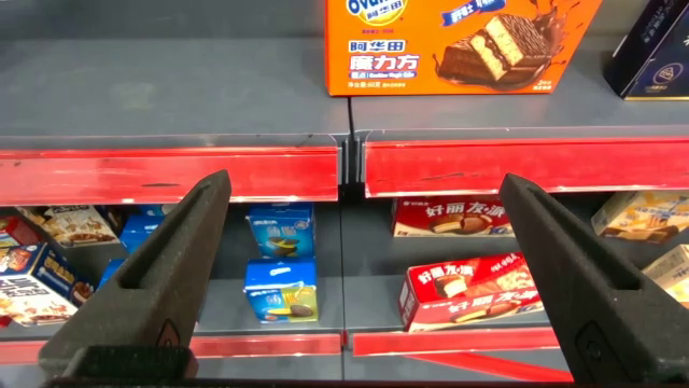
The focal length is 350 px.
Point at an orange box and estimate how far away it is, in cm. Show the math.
Pixel: (410, 46)
Endpoints: (326, 47), (575, 47)
Size in pixels = 575 - 326 = 249 px
True size ~ 17.6 cm
Depth = focal length * true size / size in pixels = 350 * 17.6 / 249 = 24.7 cm
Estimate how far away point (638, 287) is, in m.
0.078
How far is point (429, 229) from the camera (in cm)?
65.7
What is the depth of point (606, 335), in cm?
7.4
